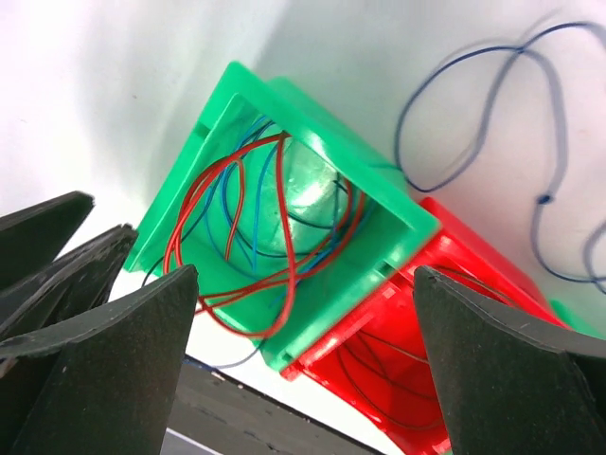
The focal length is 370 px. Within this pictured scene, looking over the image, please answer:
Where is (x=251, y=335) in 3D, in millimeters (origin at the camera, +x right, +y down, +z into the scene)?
(-38, 72, 254)

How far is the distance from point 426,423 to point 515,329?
0.705ft

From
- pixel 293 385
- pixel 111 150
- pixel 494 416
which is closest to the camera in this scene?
pixel 494 416

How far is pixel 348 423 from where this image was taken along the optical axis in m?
0.37

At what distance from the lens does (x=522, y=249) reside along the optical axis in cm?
25.5

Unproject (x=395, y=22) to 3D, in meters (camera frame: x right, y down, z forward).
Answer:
(0.050, -0.117, 0.207)

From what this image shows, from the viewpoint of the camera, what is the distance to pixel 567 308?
268mm

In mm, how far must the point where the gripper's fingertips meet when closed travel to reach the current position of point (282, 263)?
144

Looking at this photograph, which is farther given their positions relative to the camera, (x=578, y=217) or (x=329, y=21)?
(x=578, y=217)

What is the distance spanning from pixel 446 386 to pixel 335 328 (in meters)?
0.10

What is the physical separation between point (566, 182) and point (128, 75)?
0.965 feet

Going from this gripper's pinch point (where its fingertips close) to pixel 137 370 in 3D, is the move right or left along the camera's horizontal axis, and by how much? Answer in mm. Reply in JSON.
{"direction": "left", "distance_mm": 44}

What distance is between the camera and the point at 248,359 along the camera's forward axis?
354mm

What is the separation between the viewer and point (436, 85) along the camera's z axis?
0.717 feet

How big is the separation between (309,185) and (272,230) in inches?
1.87

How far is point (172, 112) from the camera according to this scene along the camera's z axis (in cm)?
25.4

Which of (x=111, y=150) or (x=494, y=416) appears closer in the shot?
(x=494, y=416)

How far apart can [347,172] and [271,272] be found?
0.15 meters

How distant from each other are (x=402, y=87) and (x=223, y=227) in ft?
0.53

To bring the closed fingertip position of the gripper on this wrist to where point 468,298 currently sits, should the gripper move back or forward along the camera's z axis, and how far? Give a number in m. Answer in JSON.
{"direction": "back", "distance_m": 0.046}

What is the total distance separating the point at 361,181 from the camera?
172 mm

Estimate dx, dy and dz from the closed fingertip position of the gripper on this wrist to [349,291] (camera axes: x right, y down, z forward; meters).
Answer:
(0.024, 0.016, 0.052)

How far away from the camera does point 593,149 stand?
219mm

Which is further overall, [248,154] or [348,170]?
[248,154]

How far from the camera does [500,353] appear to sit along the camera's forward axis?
0.08 m

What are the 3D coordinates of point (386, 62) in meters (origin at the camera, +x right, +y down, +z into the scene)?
(0.047, -0.099, 0.217)

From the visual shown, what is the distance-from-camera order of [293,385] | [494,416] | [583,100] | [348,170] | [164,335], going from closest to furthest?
[494,416], [164,335], [348,170], [583,100], [293,385]
